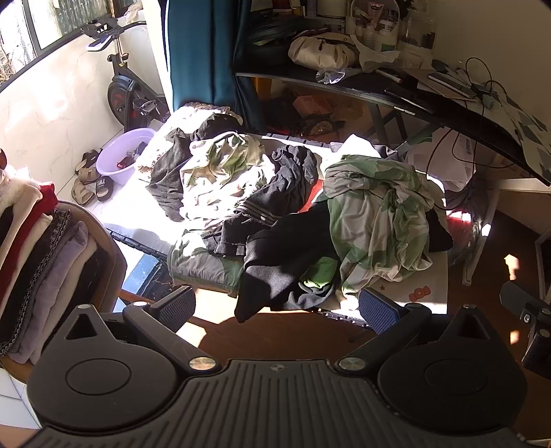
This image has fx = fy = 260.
- What is the distance between the camera and the black garment seen at x=286, y=262? Roughly is fine.
- 53 cm.
- How far into the scene is the low mat seen at x=431, y=292, counting from the camera? Roughly is fine.
- 52 cm.
- Judge whether the surface at x=330, y=187 lies more than 100 cm away from the camera. Return a boolean.
- False
- Would you say the surface at x=231, y=86 lies more than 110 cm from where the camera is? Return a boolean.
- False
- What is the distance between the camera and the surface at x=190, y=34? Roughly is fine.
- 57 cm.
- Let me know the depth of the surface at x=147, y=289. Roughly is fine.
- 108 cm.
